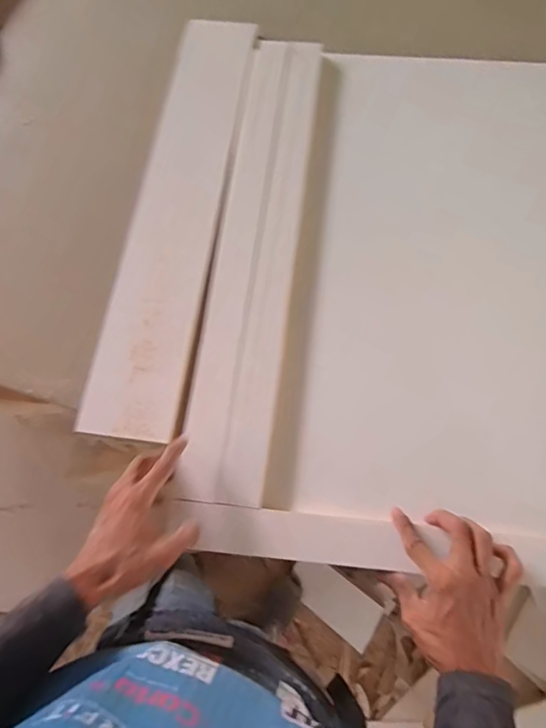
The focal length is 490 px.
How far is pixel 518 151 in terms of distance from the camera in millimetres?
738

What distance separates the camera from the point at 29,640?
400 millimetres

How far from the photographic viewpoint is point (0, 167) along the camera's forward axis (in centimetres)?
78.2

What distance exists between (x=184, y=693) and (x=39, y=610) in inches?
5.56

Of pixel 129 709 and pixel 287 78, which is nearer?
pixel 129 709

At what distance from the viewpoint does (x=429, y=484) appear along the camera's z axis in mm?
597

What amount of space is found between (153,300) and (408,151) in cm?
44.5

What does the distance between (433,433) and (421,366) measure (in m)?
0.093

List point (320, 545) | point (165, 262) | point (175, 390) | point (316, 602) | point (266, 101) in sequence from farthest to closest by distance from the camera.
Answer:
1. point (316, 602)
2. point (266, 101)
3. point (165, 262)
4. point (175, 390)
5. point (320, 545)

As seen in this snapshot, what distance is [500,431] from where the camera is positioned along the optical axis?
2.032ft

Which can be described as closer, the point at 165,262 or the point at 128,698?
the point at 128,698

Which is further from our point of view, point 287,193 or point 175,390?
point 287,193

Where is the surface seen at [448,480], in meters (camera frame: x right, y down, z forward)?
(0.216, 0.144, 0.599)

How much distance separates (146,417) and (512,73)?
2.536 feet

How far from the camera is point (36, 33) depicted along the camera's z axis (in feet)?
2.684

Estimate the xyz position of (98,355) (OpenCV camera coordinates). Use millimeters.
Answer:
(-224, -11, 626)

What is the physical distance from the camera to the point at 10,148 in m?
0.783

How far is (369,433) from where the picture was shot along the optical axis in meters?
0.620

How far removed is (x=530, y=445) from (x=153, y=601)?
19.55 inches

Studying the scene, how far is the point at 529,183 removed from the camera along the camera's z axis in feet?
2.359

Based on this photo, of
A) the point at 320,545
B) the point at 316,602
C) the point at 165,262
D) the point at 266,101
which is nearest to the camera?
the point at 320,545

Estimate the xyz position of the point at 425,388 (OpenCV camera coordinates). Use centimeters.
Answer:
(20.5, 3.3, 65.4)

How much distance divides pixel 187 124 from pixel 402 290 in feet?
1.360
